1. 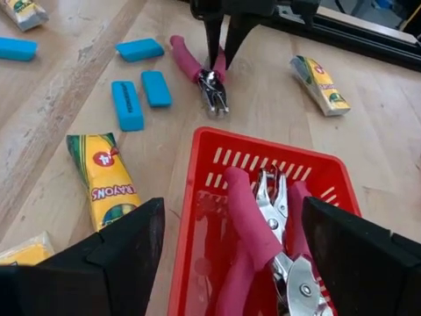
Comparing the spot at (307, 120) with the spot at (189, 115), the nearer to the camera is the spot at (189, 115).
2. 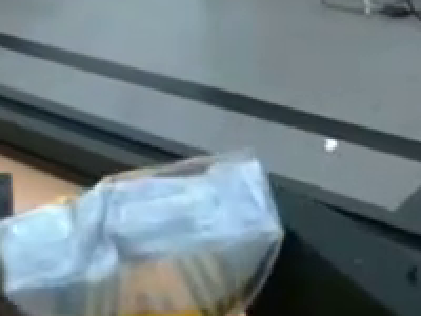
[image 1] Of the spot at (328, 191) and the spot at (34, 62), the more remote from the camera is the spot at (34, 62).
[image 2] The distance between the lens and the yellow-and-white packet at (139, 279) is 7.9 cm.
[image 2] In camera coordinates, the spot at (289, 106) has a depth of 177.2 cm.
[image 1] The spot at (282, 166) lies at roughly 21.4 cm from the camera.
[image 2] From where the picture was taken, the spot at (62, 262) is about 7.9 cm away.
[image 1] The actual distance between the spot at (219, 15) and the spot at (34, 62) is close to 19.3 cm.
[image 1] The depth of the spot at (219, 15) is 29.1 cm.
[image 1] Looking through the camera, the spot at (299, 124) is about 32.3 cm away.
